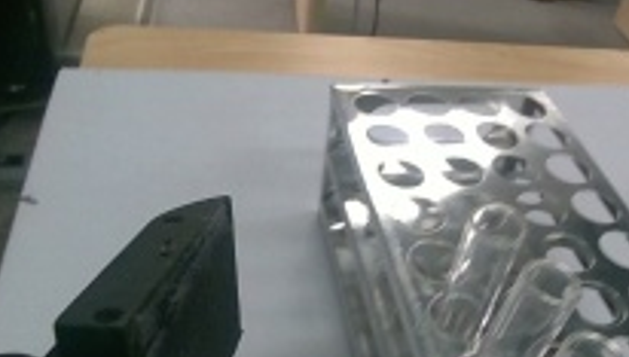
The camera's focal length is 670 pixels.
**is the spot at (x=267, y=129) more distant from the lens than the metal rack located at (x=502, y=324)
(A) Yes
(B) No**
A

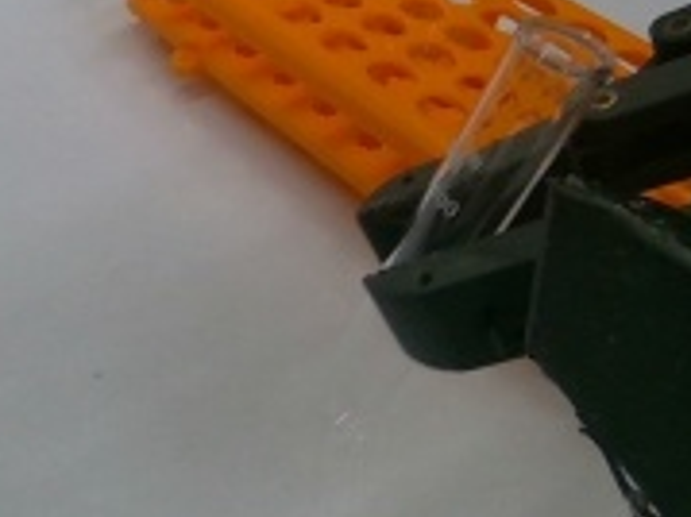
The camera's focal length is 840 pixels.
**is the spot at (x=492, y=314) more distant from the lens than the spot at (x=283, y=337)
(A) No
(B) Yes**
A

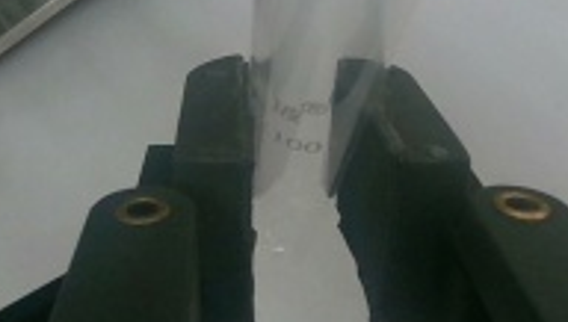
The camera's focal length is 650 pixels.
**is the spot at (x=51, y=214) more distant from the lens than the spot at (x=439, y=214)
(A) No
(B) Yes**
B

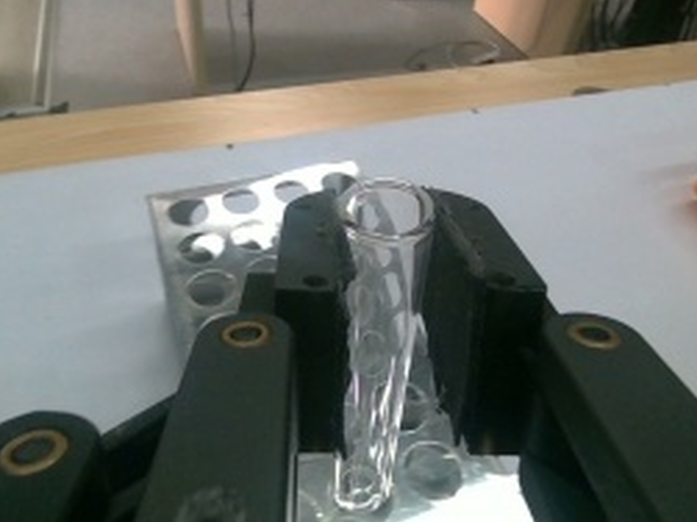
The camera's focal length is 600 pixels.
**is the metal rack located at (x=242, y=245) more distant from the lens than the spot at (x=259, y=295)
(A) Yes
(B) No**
A

